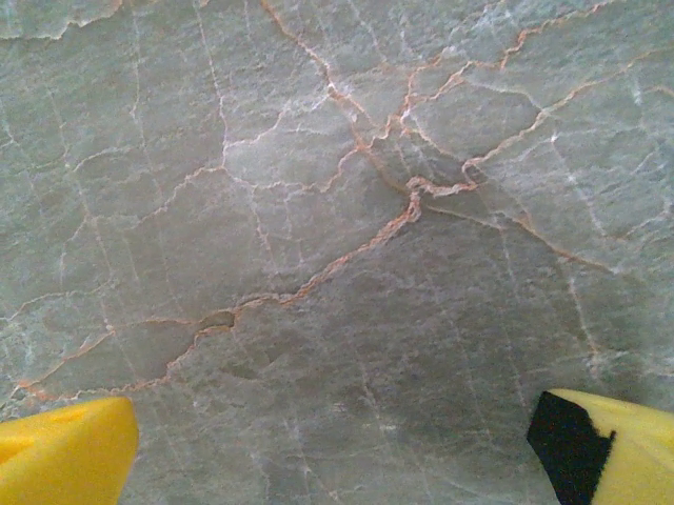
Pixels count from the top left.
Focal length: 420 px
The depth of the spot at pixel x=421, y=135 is 9.0 cm.
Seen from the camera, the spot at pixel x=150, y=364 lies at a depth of 11.2 cm.
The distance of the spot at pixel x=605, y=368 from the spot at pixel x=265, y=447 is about 8.3 cm.
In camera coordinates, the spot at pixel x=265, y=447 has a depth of 10.8 cm.
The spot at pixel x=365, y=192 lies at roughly 9.4 cm from the camera.
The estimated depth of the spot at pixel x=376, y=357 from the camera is 9.9 cm.
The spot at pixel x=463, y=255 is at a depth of 9.1 cm.
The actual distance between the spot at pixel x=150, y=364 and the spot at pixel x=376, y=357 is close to 6.2 cm.
